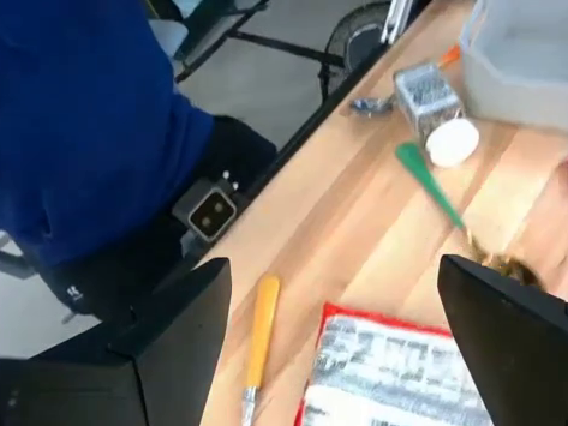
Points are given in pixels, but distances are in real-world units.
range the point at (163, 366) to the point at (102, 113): 62.6 cm
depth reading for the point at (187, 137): 75.8 cm
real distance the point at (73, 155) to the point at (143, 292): 30.4 cm
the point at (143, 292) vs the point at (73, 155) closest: The point at (73, 155)
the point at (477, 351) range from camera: 8.6 cm
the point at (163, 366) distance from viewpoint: 6.8 cm
